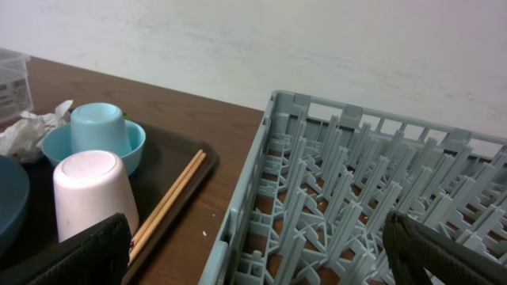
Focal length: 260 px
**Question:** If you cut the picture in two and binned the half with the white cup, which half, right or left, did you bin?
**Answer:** left

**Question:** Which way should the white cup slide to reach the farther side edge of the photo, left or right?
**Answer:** right

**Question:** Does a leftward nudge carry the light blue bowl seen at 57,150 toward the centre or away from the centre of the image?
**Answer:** away from the centre

